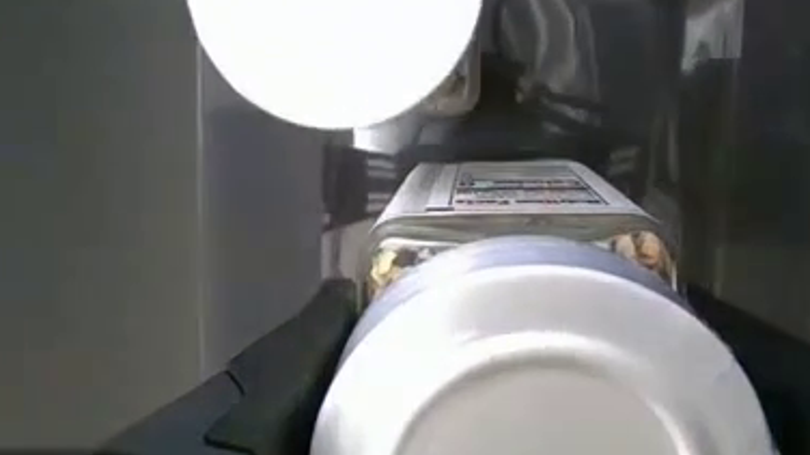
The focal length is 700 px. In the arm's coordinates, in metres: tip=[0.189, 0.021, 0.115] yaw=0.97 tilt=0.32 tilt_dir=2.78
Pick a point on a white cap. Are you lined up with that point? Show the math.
White cap: at (535, 436)
Where the gripper would land: (507, 318)
Error right in the image ≈ 0.002 m
Error up in the image ≈ -0.002 m
Image right, in the arm's axes = (cos(yaw), sin(yaw)) = (cos(0.97), sin(0.97)) = (0.565, 0.825)
Image up, in the arm's axes = (-sin(yaw), cos(yaw)) = (-0.825, 0.565)
Move = error right · image right + error up · image up = 0.002 · (0.565, 0.825) + (-0.002) · (-0.825, 0.565) = (0.003, 0.001) m
Goal = tip + move = (0.189, 0.021) + (0.003, 0.001) = (0.192, 0.022) m
Distance to move = √(0.003² + 0.001²) = 0.003 m
Lined up (within 0.02 m)? 0.003 < 0.02, so yes
